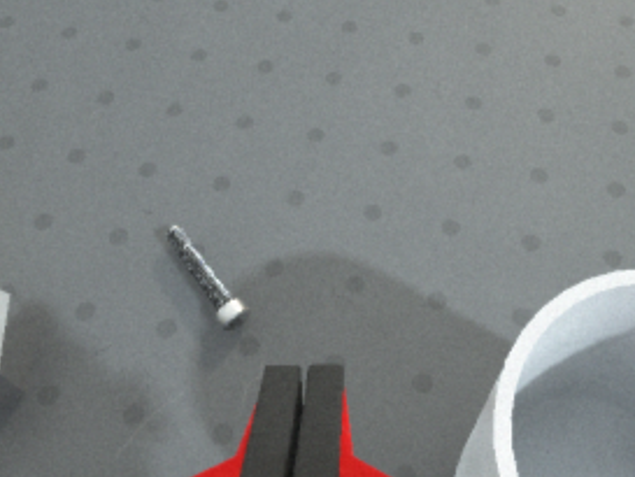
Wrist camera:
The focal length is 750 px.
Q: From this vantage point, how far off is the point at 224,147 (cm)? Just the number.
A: 26.1
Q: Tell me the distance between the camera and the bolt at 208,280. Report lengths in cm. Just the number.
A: 23.1
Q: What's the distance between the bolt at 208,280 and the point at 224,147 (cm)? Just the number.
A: 5.3
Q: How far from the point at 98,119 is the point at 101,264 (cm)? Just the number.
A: 5.7
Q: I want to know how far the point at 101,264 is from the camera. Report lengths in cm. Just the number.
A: 24.4
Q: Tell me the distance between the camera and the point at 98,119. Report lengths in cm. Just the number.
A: 27.0
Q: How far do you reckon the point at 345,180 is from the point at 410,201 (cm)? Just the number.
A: 2.3
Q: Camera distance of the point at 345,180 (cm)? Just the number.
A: 25.2
